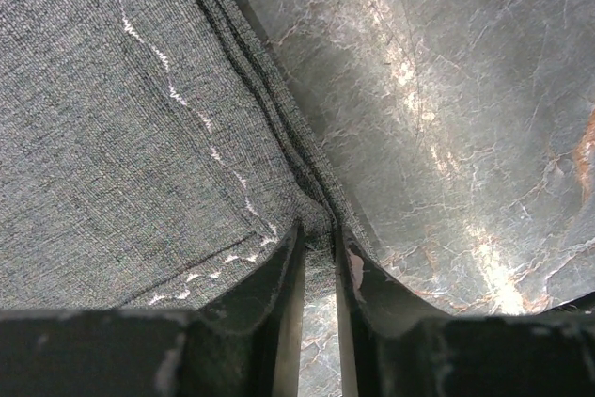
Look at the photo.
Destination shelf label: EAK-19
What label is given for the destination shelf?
EAK-19
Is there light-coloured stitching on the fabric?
Yes, there is
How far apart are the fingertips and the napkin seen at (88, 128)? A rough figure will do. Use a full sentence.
Measured from the fingertips, the napkin seen at (88, 128) is 3 inches away.
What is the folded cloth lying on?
A grey, stone-like surface
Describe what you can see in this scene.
A folded dark grey cloth with pale zigzag stitching lies on a grey, marbled surface with some rusty-brown patches. The dark fingers of a gripper reach in from the bottom and meet at the cloth's corner. Bright light reflects off the surface on the right.
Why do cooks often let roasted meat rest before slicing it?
Resting helps the meat keep more of its juices when it is cut.
